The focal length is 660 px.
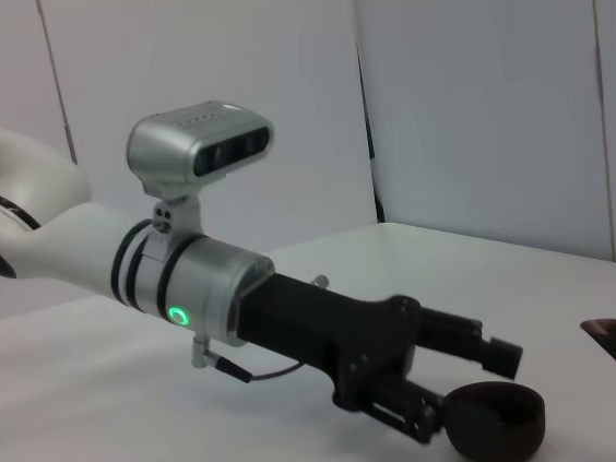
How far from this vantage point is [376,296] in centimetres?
65.0

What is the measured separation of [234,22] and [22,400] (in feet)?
1.722

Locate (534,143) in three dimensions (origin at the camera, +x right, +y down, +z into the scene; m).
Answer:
(0.235, -0.091, 0.692)

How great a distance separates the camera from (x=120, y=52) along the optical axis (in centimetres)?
79.0

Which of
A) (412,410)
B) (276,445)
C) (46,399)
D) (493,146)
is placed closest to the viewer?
(412,410)

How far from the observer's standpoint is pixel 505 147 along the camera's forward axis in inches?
28.80

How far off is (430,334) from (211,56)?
586mm

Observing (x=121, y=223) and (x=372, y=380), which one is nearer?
(x=372, y=380)

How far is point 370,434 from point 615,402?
14.3 centimetres

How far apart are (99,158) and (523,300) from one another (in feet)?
1.685

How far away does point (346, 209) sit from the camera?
0.960 m

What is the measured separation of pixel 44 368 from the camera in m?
0.595

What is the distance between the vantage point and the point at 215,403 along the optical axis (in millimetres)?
470

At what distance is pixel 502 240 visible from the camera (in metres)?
0.774

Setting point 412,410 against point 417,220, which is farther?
point 417,220

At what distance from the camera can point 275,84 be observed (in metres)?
0.882

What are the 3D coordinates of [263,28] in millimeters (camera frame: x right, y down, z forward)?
(-58, -263, 861)

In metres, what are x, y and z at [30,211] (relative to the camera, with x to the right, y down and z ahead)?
(-0.182, -0.013, 0.435)

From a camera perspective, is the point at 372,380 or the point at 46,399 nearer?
the point at 372,380

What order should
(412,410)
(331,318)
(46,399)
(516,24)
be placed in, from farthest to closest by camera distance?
1. (516,24)
2. (46,399)
3. (331,318)
4. (412,410)

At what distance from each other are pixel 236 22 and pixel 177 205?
0.525m

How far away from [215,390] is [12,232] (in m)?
0.180

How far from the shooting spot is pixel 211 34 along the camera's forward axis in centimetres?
83.3
